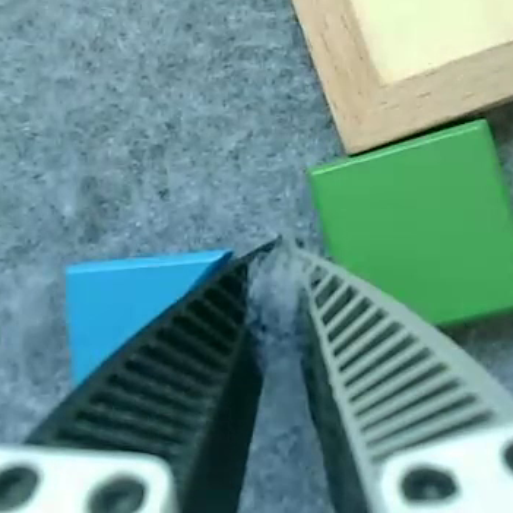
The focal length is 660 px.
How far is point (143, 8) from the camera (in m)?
0.141
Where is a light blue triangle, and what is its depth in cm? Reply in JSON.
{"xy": [126, 301], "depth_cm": 12.9}
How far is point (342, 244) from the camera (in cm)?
12.3
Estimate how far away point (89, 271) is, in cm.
13.1
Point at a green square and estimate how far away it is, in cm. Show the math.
Pixel: (426, 225)
Edge pixels: (396, 144), (450, 327)
Size in pixels = √((450 − 396)² + (327 − 144)²) = 191 px
Physical size ≈ 3.5 cm
Depth = focal length × physical size / size in pixels = 660 × 3.5 / 191 = 12.1 cm
